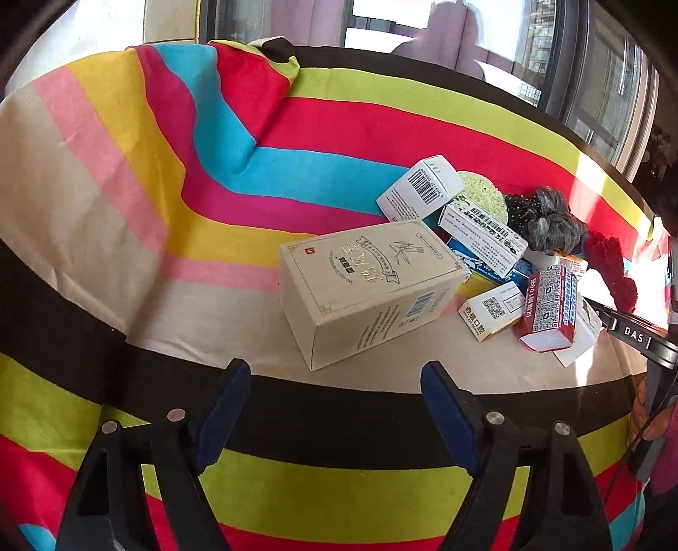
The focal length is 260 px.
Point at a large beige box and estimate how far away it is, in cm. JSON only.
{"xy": [354, 289], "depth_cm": 11.3}
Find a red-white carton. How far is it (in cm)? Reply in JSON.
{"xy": [547, 326], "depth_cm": 13.5}
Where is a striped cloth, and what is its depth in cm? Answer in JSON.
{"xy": [159, 173], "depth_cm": 12.8}
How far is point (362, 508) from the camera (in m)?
0.092
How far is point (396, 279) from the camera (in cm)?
12.0
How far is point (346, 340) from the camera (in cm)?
12.6
